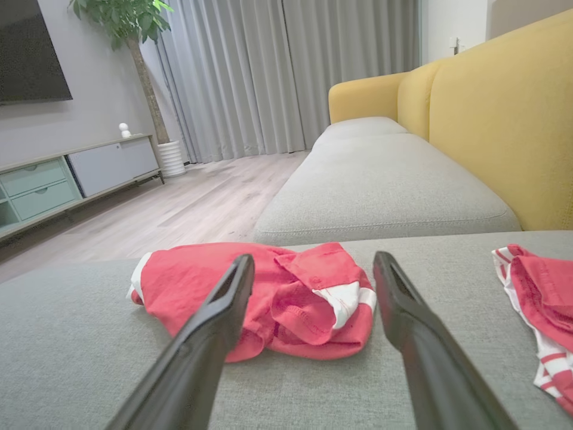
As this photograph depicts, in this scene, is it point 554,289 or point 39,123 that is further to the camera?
point 39,123

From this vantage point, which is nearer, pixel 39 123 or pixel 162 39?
pixel 39 123

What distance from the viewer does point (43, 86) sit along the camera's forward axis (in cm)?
229.9

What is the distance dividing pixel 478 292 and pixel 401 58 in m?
3.502

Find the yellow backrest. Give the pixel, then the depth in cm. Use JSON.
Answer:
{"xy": [572, 119], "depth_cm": 41.9}

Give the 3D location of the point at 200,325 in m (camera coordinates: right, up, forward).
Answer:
(-0.022, -0.029, 0.076)

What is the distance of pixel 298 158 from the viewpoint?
3.224 meters

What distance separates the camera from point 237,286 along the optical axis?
9.1 cm

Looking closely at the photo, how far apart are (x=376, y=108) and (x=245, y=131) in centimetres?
178.7

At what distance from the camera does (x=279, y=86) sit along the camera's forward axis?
11.468ft

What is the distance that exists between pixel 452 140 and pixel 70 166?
7.742 feet

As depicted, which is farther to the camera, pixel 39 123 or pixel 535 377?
pixel 39 123

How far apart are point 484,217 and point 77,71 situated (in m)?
3.256

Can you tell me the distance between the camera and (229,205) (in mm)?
2006

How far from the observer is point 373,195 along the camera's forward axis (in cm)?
62.9

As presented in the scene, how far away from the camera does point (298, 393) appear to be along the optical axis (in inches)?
7.81

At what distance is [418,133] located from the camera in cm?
154.2

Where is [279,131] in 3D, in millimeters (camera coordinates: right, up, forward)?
(-76, 1012, 3675)
